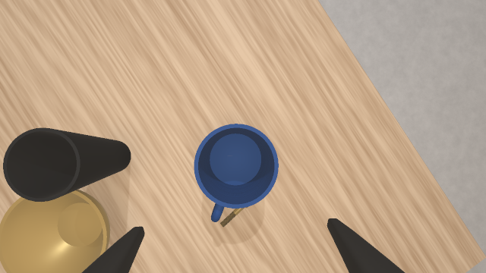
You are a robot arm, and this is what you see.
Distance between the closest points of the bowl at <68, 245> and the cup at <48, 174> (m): 0.015
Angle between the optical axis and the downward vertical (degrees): 3
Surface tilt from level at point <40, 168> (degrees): 85
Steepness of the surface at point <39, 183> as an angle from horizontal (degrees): 85
